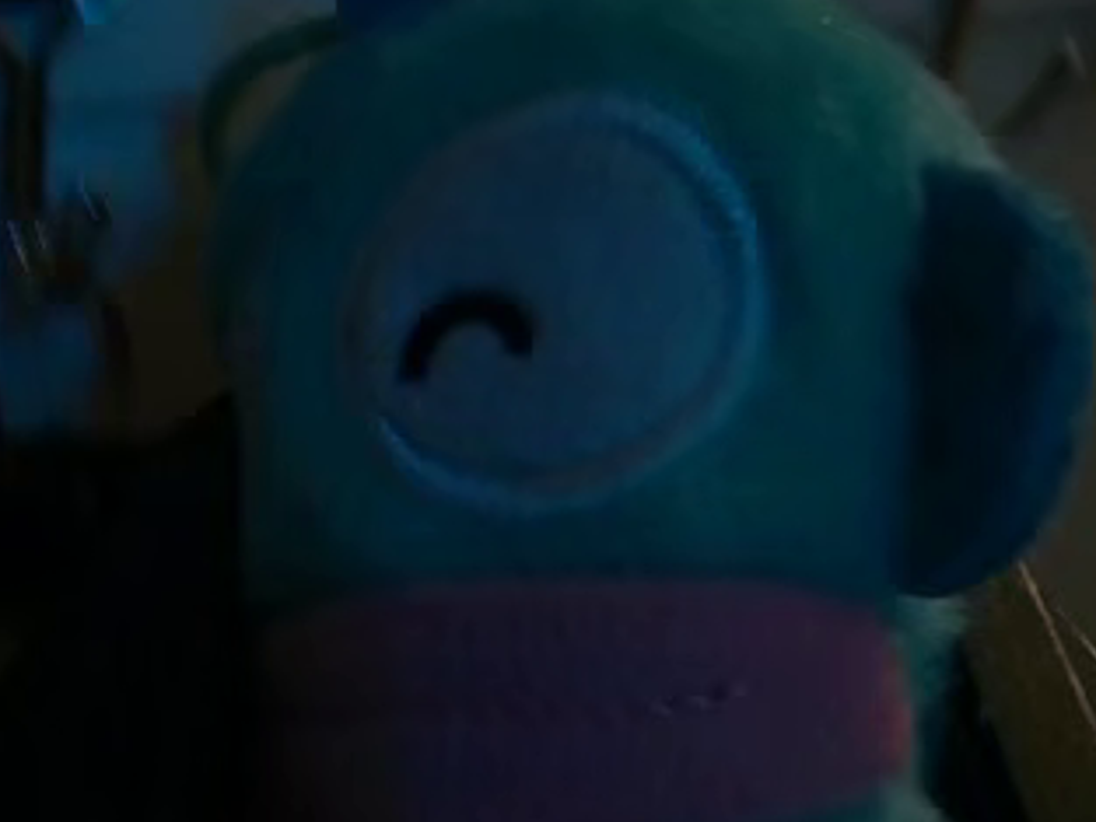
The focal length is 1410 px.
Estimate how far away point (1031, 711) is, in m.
0.076
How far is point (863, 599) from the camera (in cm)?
7.1
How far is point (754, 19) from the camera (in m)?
0.079
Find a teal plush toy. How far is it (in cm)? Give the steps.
Position in the image: (656, 337)
Endpoints: (246, 465), (1066, 465)
Apparent span = 1066 - 246 = 820 px
True span ~ 4.3 cm
Depth = focal length * true span / apparent span = 1410 * 4.3 / 820 = 7.4 cm
